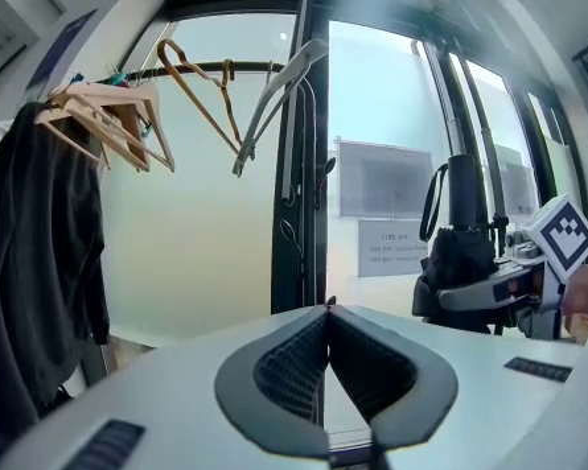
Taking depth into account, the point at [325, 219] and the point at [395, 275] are 0.335 metres apart.
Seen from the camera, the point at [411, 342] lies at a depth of 0.065 metres.
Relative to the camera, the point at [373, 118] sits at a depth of 0.702 metres.
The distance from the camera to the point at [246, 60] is 0.762 metres.
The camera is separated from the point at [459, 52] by 0.648 metres.
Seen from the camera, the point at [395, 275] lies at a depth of 0.678 metres.
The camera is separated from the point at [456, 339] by 0.059 metres.
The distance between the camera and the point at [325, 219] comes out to 0.682 metres.
